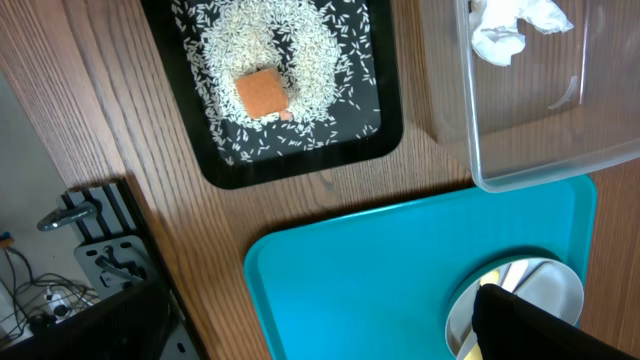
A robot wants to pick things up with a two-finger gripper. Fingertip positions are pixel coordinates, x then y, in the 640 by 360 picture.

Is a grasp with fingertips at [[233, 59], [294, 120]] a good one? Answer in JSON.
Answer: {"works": true}

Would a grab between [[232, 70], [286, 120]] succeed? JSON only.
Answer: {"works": true}

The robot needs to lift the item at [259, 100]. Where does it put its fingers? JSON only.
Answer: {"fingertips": [[234, 103], [294, 80]]}

